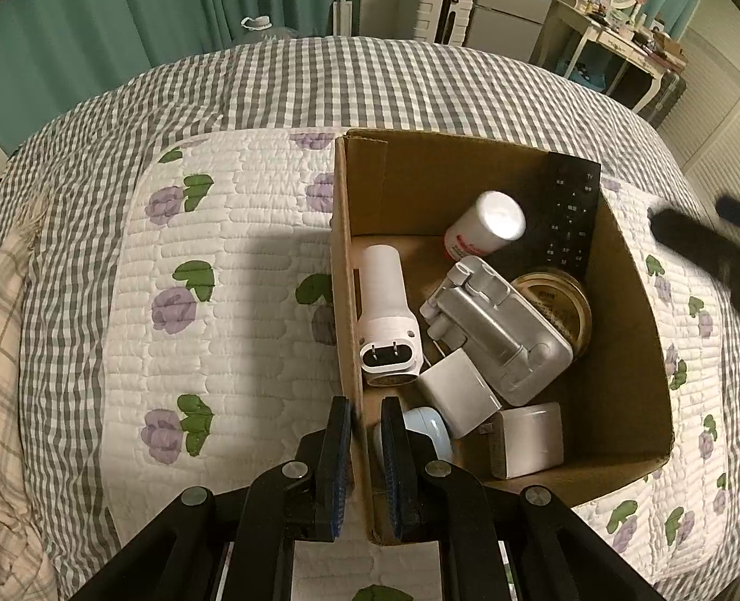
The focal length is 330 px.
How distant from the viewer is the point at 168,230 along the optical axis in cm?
25.9

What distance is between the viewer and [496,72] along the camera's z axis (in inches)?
15.14

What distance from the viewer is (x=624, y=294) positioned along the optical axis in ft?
0.543

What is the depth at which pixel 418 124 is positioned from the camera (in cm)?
32.7

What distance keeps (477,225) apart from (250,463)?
8.53 inches

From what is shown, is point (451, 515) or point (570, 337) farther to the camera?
point (570, 337)

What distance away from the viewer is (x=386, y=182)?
8.14 inches

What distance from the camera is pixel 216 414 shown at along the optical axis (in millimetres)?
204

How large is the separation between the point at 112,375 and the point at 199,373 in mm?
98

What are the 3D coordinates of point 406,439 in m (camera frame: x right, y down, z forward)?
(0.011, 0.041, 0.091)

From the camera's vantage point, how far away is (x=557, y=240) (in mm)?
198

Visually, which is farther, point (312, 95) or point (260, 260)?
point (312, 95)

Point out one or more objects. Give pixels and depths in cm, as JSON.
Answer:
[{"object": "silver stand", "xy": [501, 332], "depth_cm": 19.1}, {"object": "open cardboard box", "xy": [628, 301], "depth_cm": 16.2}, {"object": "white bottle", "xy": [487, 224], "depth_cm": 19.1}, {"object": "round tin", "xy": [564, 301], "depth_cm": 18.9}, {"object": "black remote", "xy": [570, 215], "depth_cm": 18.8}, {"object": "pale blue case", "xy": [434, 422], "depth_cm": 18.6}]

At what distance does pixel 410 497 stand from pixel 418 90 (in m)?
0.427

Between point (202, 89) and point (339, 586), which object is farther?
point (202, 89)

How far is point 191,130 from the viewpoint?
31.6cm

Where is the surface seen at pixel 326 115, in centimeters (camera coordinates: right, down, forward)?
(-4.9, -20.7, 32.2)

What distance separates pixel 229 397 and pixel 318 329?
0.081 meters
